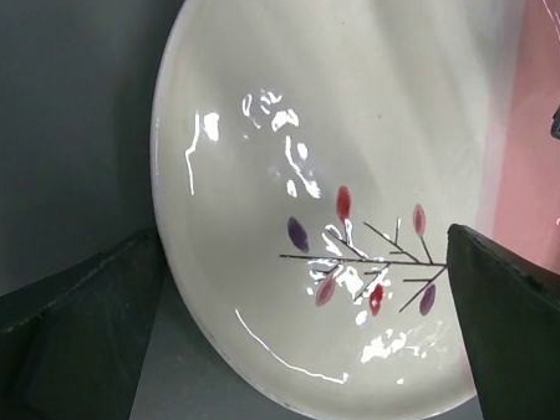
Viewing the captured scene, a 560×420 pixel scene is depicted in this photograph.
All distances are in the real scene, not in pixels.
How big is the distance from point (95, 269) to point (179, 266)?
1.48 inches

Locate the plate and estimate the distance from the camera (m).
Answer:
(357, 113), 0.167 m

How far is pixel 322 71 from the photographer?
0.521 ft

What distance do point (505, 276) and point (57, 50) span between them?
0.127 metres

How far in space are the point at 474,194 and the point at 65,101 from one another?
0.153 meters

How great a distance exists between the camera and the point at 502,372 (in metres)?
0.108

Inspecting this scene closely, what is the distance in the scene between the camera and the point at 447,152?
7.33 inches

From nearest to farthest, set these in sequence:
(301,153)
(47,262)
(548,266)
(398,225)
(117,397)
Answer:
(117,397) → (47,262) → (301,153) → (398,225) → (548,266)

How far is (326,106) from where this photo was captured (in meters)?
0.161

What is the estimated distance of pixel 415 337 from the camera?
18.8 cm

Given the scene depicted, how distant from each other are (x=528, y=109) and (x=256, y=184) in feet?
0.420

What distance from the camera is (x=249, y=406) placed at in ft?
0.567

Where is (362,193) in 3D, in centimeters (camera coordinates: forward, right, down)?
(17.2, 2.9, -0.6)

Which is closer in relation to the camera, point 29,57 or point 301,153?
point 29,57

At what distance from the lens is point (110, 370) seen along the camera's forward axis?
11.3 centimetres

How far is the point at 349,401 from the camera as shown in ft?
0.576

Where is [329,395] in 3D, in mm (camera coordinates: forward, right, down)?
(172, 17, 64)

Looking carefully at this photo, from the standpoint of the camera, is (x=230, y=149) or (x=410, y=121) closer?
(x=230, y=149)
